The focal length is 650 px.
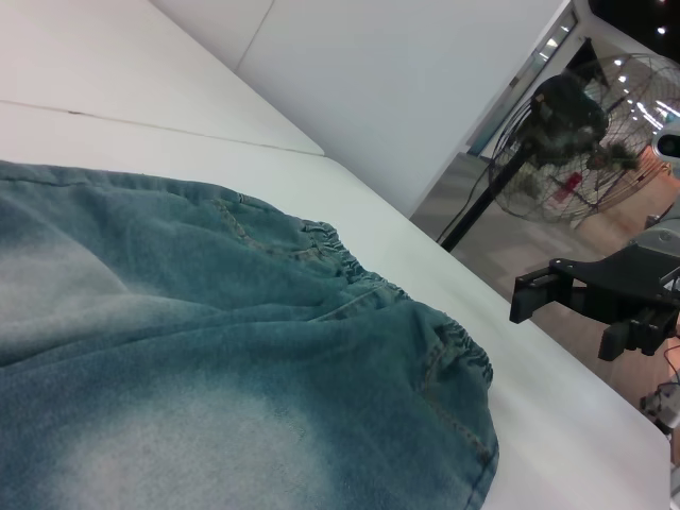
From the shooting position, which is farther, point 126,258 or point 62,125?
point 62,125

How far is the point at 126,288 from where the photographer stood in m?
0.372

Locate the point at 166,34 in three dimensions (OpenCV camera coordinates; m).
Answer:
(-0.256, -0.345, 1.003)

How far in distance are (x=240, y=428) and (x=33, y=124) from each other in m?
0.306

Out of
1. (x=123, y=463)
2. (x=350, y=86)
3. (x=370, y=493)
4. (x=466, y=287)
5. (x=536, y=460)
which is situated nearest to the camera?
(x=123, y=463)

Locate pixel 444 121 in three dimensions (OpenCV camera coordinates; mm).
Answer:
(162, -199, 944)

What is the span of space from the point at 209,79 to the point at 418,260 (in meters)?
0.411

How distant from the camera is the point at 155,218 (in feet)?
1.461

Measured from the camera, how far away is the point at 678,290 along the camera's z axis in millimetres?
485

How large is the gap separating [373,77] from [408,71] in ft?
0.179

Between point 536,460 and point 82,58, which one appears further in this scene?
point 82,58

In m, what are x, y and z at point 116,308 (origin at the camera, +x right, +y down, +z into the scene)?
(-0.110, 0.025, 0.330)

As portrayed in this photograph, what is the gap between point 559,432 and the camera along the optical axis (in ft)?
1.934

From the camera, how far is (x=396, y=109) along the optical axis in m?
0.967

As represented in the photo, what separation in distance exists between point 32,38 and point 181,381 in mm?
487

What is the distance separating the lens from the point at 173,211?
47.3 centimetres

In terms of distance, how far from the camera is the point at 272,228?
548 millimetres

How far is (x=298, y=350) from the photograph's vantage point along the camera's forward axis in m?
0.394

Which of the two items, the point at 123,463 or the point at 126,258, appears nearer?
the point at 123,463

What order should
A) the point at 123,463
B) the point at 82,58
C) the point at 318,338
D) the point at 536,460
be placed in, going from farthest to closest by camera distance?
the point at 82,58
the point at 536,460
the point at 318,338
the point at 123,463

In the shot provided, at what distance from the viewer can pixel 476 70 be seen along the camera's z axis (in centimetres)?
91.8

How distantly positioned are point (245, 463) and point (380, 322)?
189mm

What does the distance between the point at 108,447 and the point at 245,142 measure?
1.824 feet
